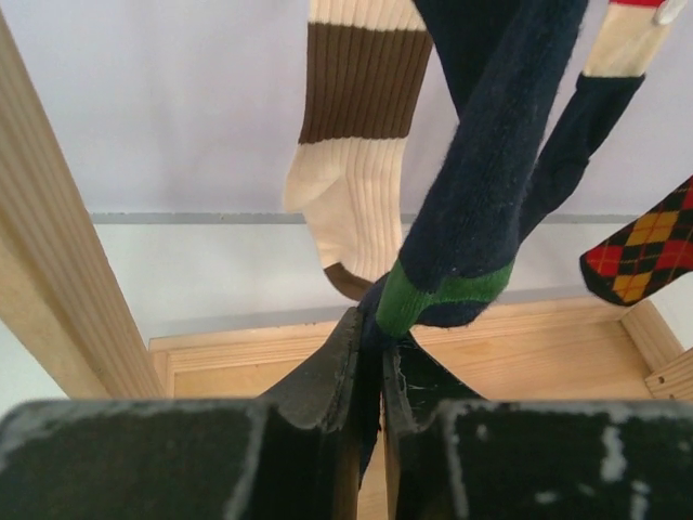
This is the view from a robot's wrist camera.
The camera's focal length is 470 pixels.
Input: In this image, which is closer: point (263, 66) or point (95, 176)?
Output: point (263, 66)
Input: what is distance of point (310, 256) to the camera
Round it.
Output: 59 cm
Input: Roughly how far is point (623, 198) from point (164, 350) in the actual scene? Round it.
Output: 70 cm
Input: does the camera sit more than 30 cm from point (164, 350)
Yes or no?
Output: yes
